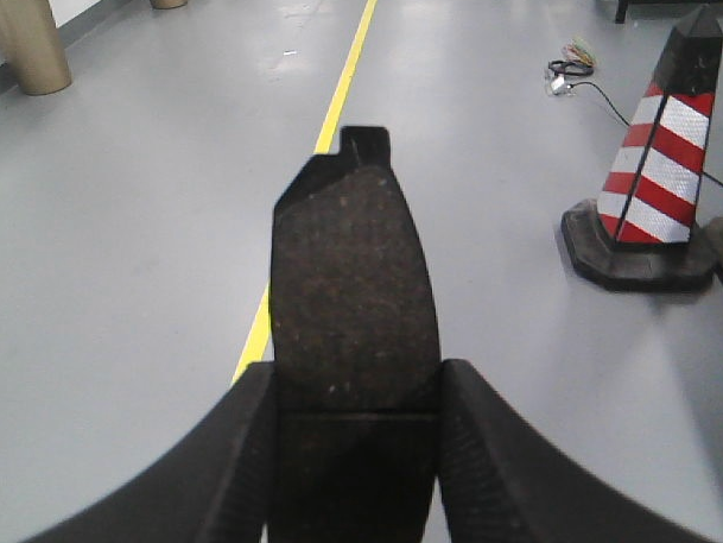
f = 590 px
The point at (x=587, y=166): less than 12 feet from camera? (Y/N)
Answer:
Y.
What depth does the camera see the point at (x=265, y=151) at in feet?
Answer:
7.6
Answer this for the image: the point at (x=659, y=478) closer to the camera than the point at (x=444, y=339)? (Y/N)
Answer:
Y.
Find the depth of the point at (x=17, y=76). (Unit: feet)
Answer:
9.4
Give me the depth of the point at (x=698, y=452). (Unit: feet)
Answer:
4.1
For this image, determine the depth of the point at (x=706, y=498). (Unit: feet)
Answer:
3.8
